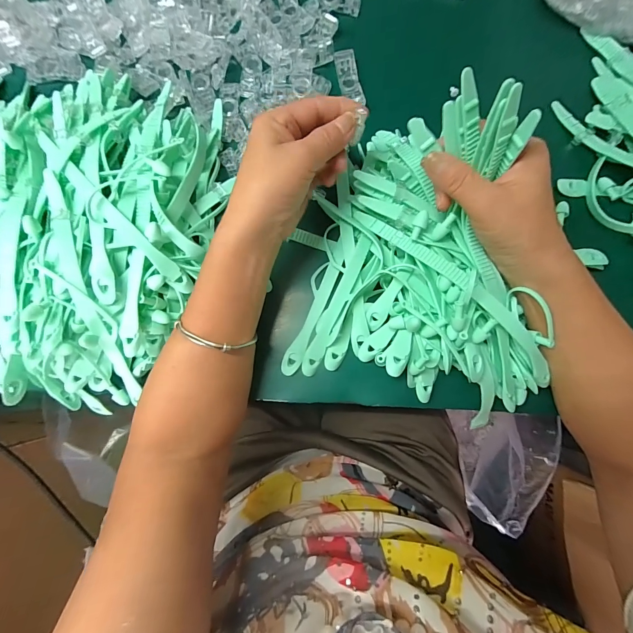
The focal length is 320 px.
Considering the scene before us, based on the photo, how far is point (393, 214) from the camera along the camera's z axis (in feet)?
0.869

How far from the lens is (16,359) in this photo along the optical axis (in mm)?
276

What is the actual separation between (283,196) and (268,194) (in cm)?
1.1

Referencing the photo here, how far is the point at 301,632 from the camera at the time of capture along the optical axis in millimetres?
194

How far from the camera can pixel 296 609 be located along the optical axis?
0.213 m

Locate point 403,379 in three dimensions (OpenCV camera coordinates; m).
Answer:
(0.077, 0.055, 0.286)

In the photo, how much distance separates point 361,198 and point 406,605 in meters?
0.297

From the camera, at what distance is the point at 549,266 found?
225 millimetres

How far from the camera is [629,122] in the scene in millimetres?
289

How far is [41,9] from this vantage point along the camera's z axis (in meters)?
0.323

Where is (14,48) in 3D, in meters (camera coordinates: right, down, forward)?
(-0.307, -0.272, 0.329)

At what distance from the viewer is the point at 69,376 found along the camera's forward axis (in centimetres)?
27.6

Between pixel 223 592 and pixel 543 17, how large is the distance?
63.2 centimetres

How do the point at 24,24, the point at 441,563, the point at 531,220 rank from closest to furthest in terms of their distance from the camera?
1. the point at 531,220
2. the point at 441,563
3. the point at 24,24

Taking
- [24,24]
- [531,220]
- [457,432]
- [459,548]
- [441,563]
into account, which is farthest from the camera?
[457,432]

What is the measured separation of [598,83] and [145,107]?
430 mm

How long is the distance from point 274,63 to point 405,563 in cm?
46.0

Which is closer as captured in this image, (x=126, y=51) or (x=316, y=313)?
(x=316, y=313)

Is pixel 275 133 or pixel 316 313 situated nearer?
pixel 275 133

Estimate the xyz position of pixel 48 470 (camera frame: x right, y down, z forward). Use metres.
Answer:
(-0.487, 0.279, 0.587)

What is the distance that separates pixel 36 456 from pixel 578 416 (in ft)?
2.601

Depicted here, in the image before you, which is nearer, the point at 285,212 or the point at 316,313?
the point at 285,212

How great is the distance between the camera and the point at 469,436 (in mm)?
883
